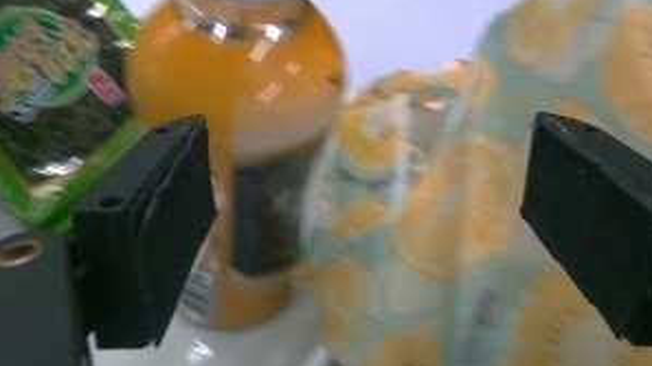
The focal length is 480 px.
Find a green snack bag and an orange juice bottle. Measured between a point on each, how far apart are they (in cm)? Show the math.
Green snack bag: at (23, 58), depth ~ 22.7 cm
Orange juice bottle: at (235, 86), depth ~ 11.9 cm
Difference across the image ~ 12.4 cm
Depth difference = 22.7 - 11.9 = 10.8 cm
Total distance = sqrt(difference across the image**2 + depth difference**2) = sqrt(12.4**2 + 10.8**2) = 16.4 cm
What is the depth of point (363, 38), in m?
0.380
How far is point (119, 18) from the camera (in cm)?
26.2
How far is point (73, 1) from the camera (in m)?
0.249
